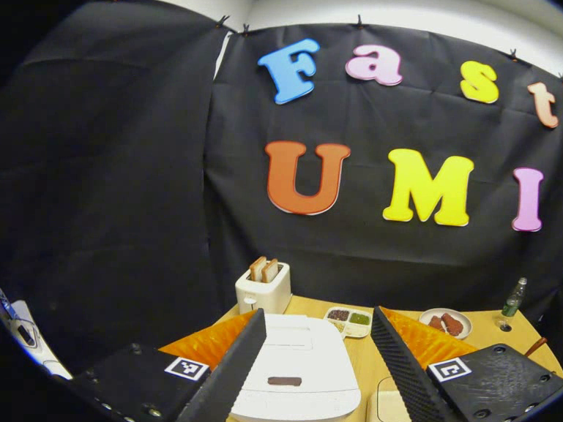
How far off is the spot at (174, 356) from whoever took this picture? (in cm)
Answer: 7.5 centimeters
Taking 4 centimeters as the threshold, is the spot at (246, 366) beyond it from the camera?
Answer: yes
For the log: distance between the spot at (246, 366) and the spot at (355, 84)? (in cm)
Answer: 92.1 centimeters
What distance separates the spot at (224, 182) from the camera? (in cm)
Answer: 87.7 centimeters
